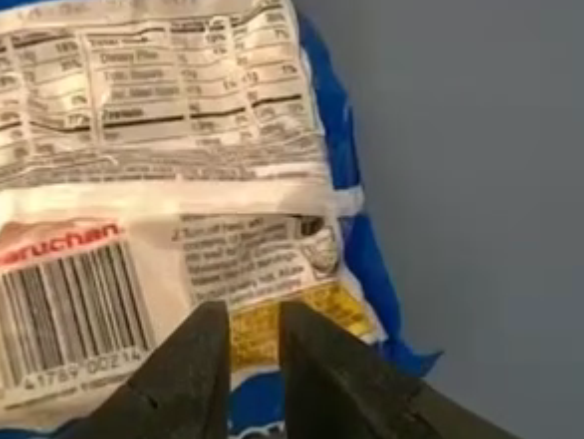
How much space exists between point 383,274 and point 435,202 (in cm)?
2.9

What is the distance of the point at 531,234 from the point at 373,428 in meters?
0.11

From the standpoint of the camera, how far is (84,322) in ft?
0.40

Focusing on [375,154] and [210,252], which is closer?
[210,252]

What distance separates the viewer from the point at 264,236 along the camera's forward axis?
134mm

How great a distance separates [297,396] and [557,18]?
131 mm

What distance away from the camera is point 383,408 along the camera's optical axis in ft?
0.23

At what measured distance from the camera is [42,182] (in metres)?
0.12

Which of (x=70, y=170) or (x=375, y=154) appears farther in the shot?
(x=375, y=154)

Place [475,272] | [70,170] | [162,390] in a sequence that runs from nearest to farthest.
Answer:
[162,390] → [70,170] → [475,272]

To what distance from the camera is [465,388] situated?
0.16 m

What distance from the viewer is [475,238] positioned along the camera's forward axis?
0.17 m

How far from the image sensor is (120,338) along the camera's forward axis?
122mm

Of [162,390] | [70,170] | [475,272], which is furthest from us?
[475,272]

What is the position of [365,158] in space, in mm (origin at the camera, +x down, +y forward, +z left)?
(-15, 165, -18)

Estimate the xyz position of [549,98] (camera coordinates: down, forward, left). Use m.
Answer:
(-0.030, 0.172, -0.063)

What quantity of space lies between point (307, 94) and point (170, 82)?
3.0 cm

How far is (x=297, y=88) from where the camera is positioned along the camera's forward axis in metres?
0.14

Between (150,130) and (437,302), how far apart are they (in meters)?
0.08

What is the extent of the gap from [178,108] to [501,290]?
8.8 centimetres

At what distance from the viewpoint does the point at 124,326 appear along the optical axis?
122 millimetres

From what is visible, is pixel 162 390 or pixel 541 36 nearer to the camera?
pixel 162 390

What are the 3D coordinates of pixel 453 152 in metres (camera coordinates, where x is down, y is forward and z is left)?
(-0.017, 0.168, -0.039)
